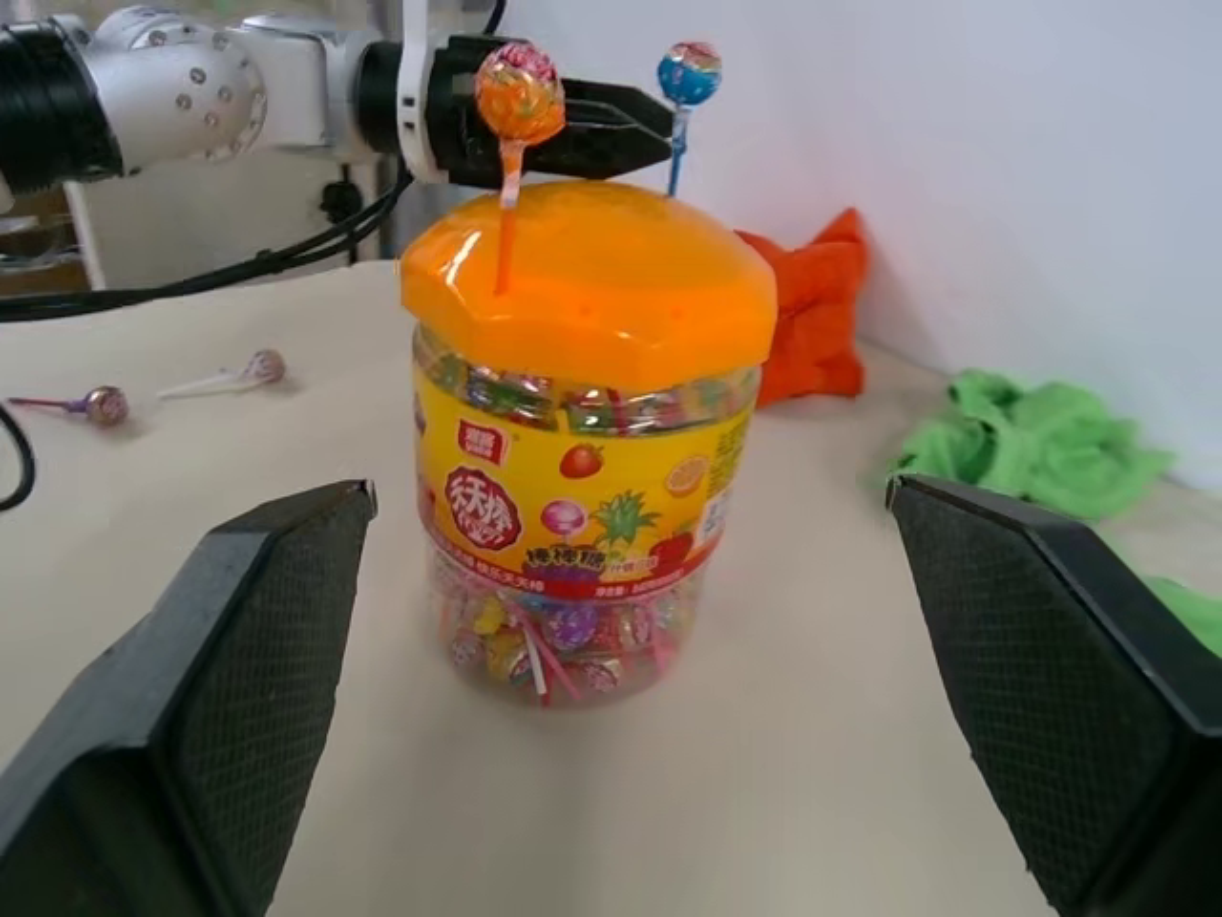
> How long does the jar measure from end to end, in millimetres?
It measures roughly 227mm.
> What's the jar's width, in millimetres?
About 136mm across.
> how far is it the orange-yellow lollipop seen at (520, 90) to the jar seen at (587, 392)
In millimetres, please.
I'd say 97mm.
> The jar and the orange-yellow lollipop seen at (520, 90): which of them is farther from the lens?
The jar is farther.
